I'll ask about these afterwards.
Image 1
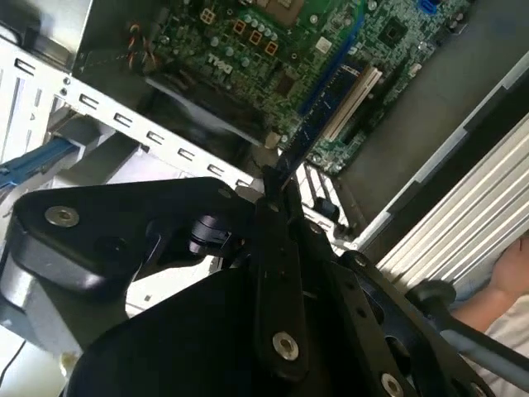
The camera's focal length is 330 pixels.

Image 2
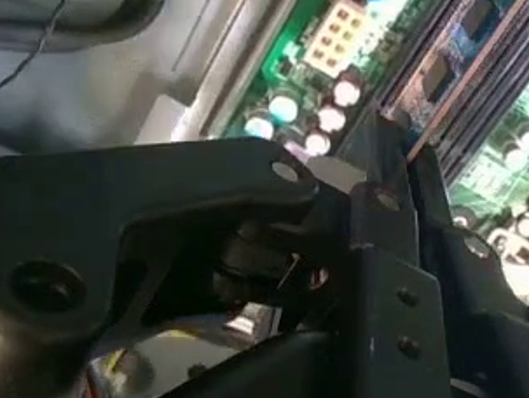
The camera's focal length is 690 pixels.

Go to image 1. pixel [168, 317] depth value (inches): 2.6
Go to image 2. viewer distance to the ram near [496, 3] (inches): 6.9
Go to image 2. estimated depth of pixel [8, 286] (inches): 2.8
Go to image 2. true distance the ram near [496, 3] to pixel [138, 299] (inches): 5.1
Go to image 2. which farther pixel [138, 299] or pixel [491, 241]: pixel [491, 241]
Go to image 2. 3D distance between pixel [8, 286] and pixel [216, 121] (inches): 6.0
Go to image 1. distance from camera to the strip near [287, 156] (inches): 6.2
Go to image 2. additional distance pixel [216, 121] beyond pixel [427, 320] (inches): 5.2
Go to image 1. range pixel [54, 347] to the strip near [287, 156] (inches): 4.7
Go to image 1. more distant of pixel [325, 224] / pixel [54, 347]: pixel [325, 224]
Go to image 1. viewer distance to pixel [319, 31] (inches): 12.7
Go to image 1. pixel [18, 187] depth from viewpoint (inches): 11.0
